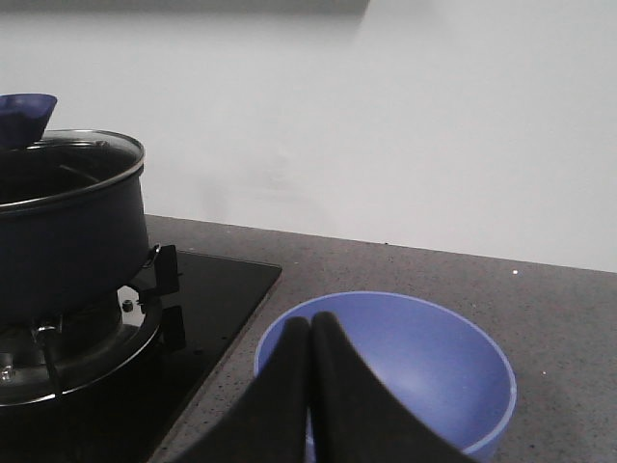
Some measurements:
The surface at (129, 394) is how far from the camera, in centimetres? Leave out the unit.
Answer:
34.6
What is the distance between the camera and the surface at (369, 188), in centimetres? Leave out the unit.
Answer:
56.9
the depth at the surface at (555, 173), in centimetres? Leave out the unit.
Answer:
50.4
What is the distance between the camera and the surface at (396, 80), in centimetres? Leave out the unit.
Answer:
51.3
